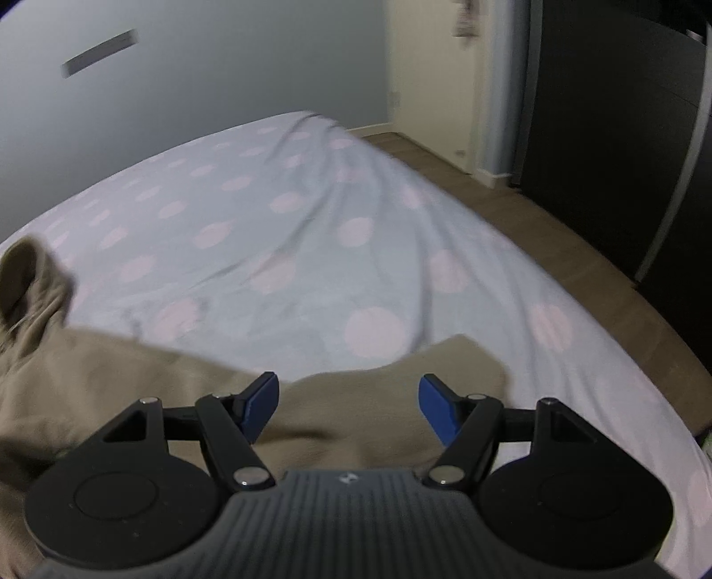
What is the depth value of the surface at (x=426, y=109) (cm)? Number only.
171.1
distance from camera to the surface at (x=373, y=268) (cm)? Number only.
44.2
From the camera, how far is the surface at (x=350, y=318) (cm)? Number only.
38.8
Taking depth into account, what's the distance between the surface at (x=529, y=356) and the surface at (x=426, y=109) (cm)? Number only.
182.8
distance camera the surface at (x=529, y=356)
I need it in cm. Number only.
33.6
